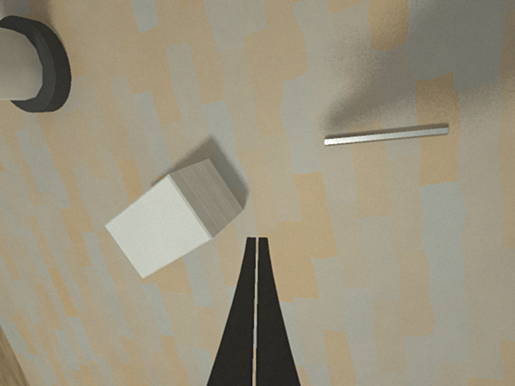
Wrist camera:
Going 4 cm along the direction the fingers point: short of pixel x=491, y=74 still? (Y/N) Y.
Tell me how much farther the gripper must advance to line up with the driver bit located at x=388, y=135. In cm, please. Around 9.5 cm.
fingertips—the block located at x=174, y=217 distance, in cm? Around 11.0 cm.
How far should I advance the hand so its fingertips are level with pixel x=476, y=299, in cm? Around 7.0 cm.
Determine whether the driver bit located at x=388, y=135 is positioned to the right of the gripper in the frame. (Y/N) Y.
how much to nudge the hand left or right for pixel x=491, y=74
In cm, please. Right 14.8 cm.
